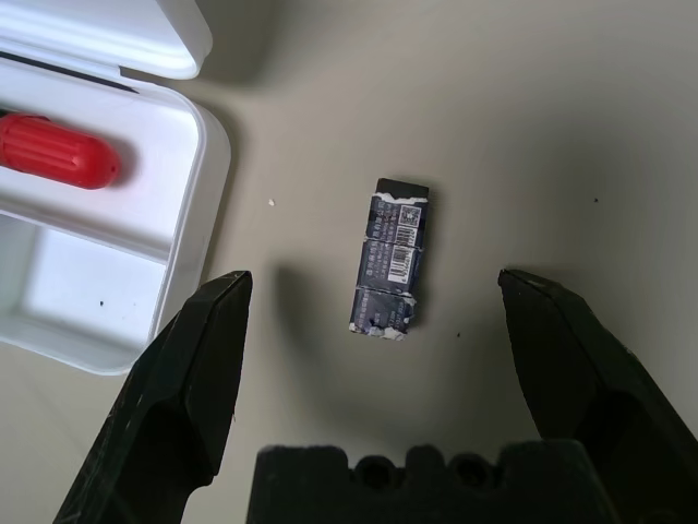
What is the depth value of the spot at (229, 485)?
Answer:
About 13.4 cm.
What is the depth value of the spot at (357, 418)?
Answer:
About 12.9 cm.
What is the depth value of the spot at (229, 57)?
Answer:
About 13.5 cm.
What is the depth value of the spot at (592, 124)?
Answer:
About 12.0 cm.
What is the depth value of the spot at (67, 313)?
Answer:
About 13.9 cm.
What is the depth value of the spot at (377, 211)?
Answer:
About 11.8 cm.
